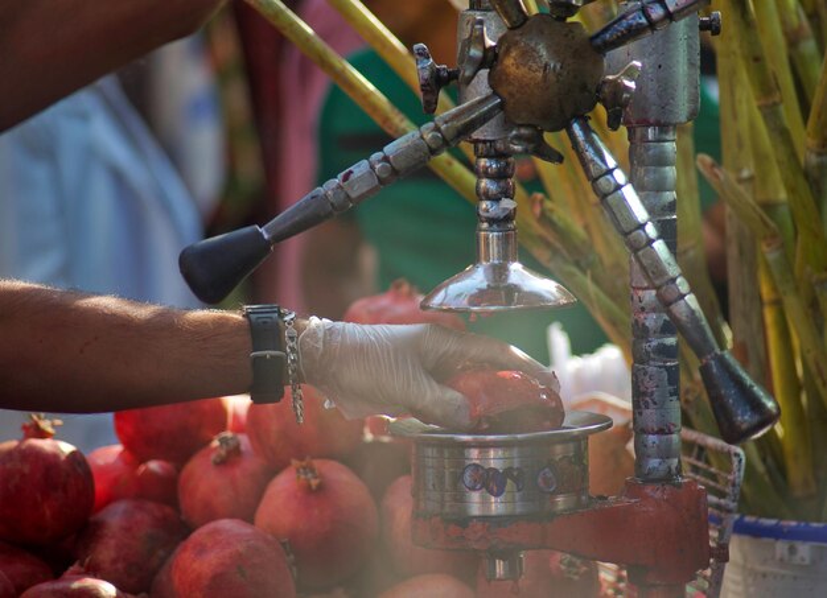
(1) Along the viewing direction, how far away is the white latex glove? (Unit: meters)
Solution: 1.29m
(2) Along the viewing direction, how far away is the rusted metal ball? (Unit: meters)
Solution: 1.10m
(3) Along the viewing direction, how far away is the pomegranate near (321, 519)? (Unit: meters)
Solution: 1.40m
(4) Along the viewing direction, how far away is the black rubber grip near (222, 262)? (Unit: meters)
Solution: 1.13m
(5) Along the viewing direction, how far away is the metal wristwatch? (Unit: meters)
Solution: 1.33m
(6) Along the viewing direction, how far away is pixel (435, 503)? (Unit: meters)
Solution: 1.17m
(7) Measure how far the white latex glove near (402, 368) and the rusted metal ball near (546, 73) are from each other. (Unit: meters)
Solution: 0.27m
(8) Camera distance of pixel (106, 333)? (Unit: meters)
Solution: 1.36m
